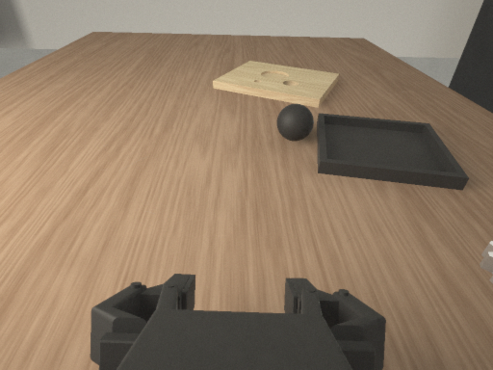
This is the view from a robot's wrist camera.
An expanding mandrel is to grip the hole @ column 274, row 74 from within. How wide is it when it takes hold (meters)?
0.050 m
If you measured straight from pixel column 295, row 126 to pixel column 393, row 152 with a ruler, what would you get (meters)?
0.115 m
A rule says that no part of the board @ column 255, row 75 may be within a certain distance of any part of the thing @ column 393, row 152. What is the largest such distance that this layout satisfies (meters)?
0.055 m
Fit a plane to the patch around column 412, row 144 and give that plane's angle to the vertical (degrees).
90 degrees
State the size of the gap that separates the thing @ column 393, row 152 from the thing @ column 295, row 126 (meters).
0.009 m
